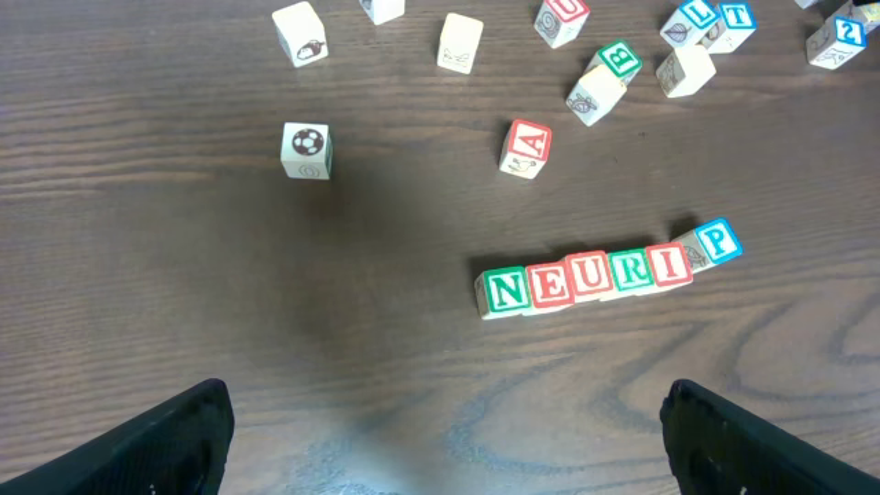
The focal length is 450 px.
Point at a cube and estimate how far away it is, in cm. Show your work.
Location: (307, 143)
Opposite edges: (305, 177), (308, 123)
Span in pixels = sqrt((308 - 305)**2 + (177 - 123)**2) = 54 px
Physical span ~ 3.7 cm
Distance = focal length * physical span / span in pixels = 450 * 3.7 / 54 = 30.8 cm
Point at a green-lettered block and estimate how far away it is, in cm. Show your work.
Location: (502, 283)
Opposite edges: (477, 297), (528, 288)
Span in pixels = sqrt((528 - 477)**2 + (297 - 288)**2) = 52 px
Physical span ~ 3.4 cm
Distance = focal length * physical span / span in pixels = 450 * 3.4 / 52 = 29.4 cm
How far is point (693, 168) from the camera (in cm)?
37.8
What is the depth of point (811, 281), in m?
0.361
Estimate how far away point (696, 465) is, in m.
0.078
